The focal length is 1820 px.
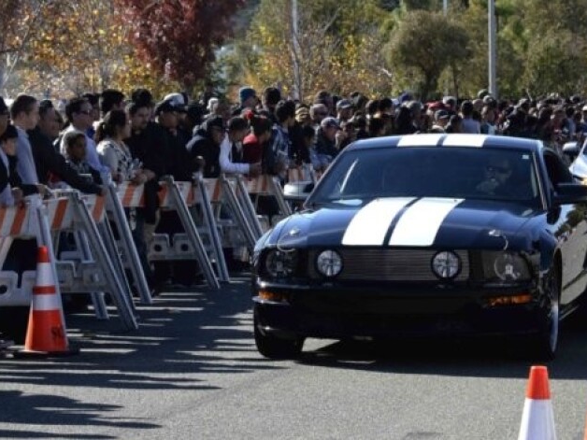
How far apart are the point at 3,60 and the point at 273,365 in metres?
23.1

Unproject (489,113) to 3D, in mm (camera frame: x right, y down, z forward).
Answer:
(3426, -1864, 31808)

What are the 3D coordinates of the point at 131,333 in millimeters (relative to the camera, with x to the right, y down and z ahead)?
(-1275, 897, 14285)

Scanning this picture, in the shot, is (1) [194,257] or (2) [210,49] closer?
(1) [194,257]

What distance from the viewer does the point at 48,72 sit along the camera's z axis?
43.1m

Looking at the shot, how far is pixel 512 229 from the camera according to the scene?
12020 millimetres

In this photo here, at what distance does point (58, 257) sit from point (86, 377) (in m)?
3.53

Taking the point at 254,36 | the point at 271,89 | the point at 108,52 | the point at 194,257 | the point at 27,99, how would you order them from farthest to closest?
the point at 254,36 → the point at 108,52 → the point at 271,89 → the point at 194,257 → the point at 27,99

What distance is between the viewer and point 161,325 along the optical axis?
14.9 m

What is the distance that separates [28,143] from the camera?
1418 cm

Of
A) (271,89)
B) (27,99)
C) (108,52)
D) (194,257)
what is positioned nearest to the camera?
(27,99)

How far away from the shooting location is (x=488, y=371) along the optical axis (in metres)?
11.8

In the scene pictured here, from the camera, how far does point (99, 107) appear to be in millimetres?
20665

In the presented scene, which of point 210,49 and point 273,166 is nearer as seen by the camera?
point 273,166

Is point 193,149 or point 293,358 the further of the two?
point 193,149

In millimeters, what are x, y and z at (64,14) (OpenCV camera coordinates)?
(-4486, -4020, 35518)

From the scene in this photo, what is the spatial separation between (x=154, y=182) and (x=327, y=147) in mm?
7227

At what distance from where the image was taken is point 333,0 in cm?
6457

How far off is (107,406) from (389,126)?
1405 centimetres

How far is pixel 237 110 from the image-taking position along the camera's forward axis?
79.9ft

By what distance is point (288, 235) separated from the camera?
12281 millimetres

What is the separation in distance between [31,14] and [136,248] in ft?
51.3

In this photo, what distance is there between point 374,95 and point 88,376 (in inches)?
1747
